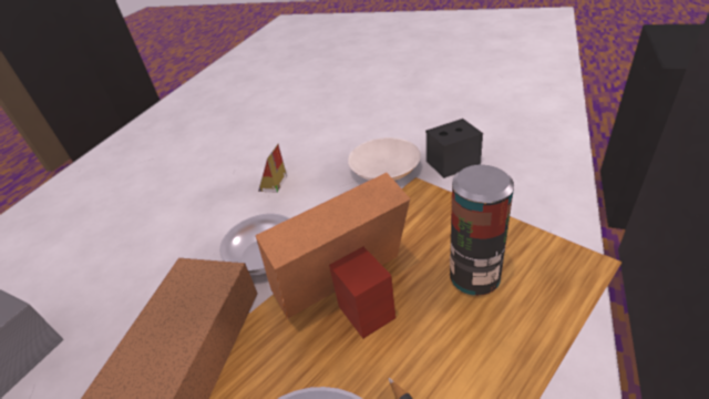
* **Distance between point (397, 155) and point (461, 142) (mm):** 108
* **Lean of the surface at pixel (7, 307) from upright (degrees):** 90
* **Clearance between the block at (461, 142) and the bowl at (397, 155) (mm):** 11
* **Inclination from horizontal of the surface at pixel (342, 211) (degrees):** 16
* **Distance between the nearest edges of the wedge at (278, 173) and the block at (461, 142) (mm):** 212
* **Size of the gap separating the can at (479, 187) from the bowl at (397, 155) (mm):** 153
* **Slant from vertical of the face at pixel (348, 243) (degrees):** 16
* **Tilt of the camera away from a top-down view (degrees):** 51
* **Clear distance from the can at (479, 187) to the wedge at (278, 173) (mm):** 282
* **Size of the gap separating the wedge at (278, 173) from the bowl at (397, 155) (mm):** 98
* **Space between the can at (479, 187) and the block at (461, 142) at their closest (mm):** 157
